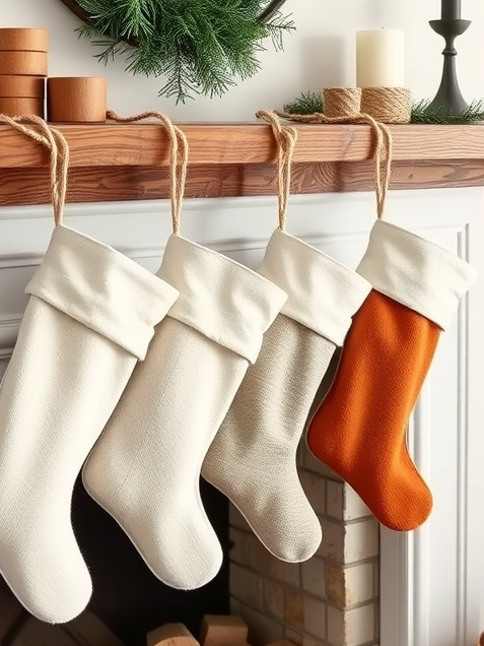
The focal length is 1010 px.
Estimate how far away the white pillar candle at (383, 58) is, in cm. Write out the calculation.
Endpoints: (380, 29), (380, 87)
Physical size ≈ 9.0 cm
Size in the image = 87 − 29 = 58 px
Distance from the camera = focal length × physical size / size in the image = 1010 × 9.0 / 58 = 156.7 cm
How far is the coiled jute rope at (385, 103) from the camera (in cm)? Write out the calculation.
Endpoints: (360, 105), (411, 105)
Physical size ≈ 7.7 cm
Size in the image = 411 − 360 = 51 px
Distance from the camera = focal length × physical size / size in the image = 1010 × 7.7 / 51 = 152.5 cm
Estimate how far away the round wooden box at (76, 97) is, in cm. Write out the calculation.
Endpoints: (46, 99), (106, 99)
Physical size ≈ 7.4 cm
Size in the image = 106 − 46 = 60 px
Distance from the camera = focal length × physical size / size in the image = 1010 × 7.4 / 60 = 124.6 cm
